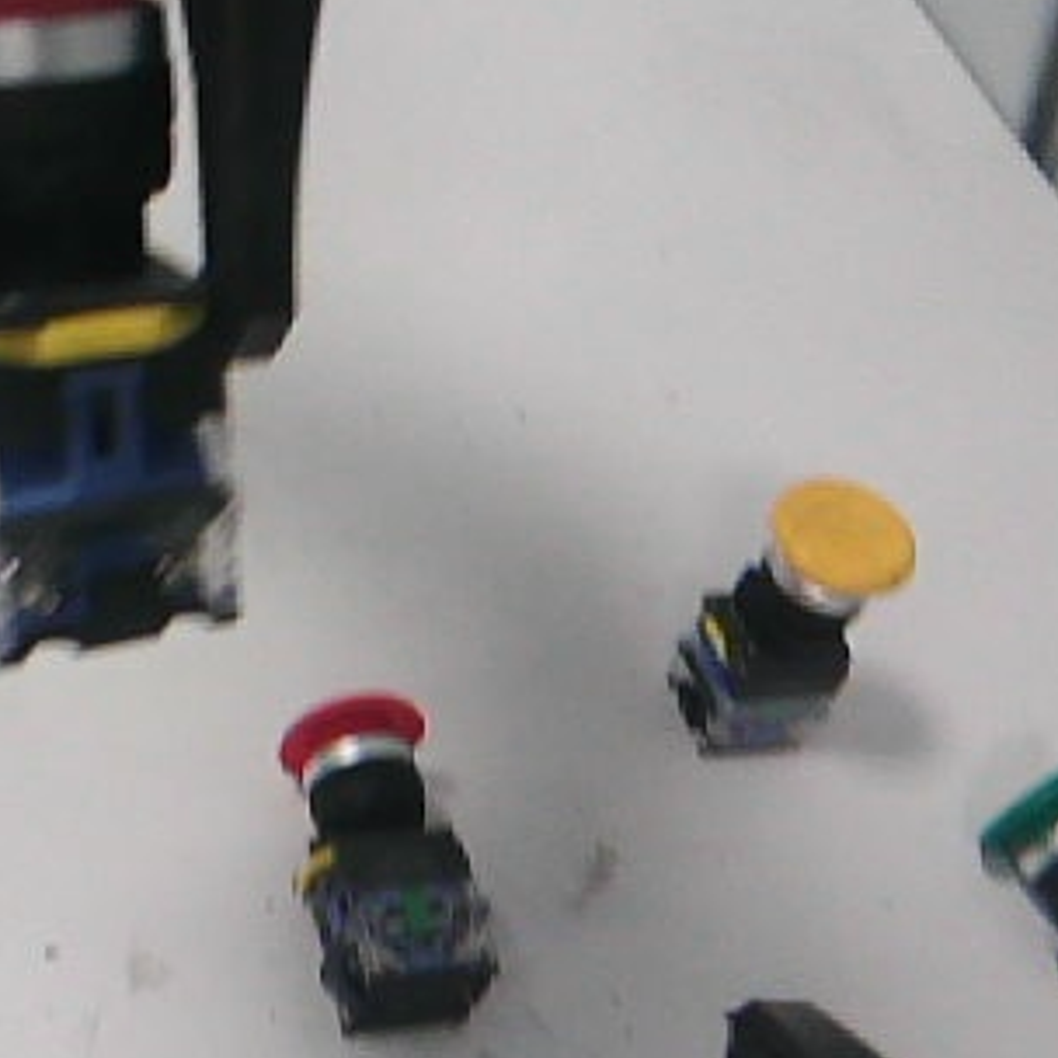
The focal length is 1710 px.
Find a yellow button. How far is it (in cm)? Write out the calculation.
Location: (840, 534)
Opposite edges: (774, 539), (913, 539)
Span in pixels = 913 - 774 = 139 px
Physical span ≈ 3.7 cm
Depth = focal length · physical span / span in pixels = 1710 · 3.7 / 139 = 45.5 cm
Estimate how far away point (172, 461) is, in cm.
18.5
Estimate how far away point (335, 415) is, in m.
0.557
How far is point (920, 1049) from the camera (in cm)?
45.2
